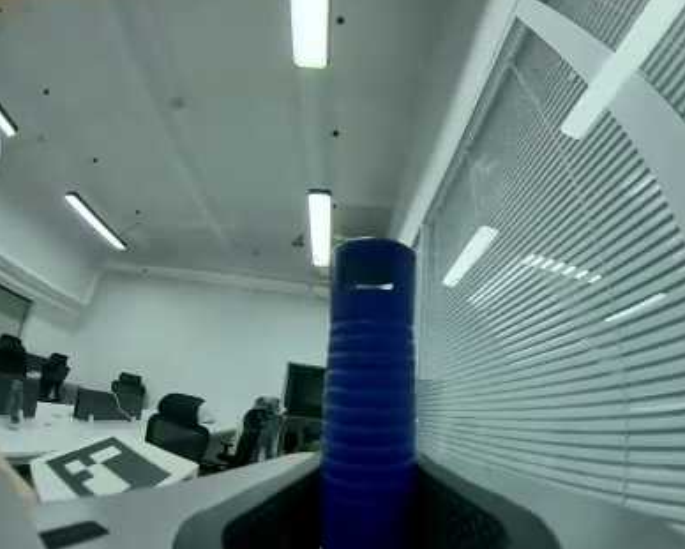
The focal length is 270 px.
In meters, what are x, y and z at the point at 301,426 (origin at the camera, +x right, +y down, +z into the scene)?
(-0.677, 2.292, 3.643)

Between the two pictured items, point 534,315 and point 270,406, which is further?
point 270,406

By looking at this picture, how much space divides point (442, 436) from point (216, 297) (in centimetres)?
411.5

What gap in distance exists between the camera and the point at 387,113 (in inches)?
95.11

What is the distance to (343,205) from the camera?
137.39 inches

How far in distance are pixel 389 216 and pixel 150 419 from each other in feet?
10.956

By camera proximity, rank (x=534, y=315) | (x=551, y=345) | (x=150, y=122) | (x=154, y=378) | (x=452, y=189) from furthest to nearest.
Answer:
(x=154, y=378) > (x=150, y=122) > (x=452, y=189) > (x=534, y=315) > (x=551, y=345)

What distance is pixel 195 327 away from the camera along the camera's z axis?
12.777ft

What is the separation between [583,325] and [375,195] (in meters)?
3.134

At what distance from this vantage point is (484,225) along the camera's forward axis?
832mm

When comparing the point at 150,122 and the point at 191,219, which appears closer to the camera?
the point at 150,122

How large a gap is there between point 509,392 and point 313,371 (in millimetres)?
3689

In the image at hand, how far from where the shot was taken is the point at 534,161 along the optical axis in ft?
1.903

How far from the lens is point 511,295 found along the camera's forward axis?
1.989ft

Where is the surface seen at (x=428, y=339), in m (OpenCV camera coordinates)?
(0.414, 0.310, 1.216)

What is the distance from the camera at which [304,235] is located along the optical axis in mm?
3142

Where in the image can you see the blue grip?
[371,438]

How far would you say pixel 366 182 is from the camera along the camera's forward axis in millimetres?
3153
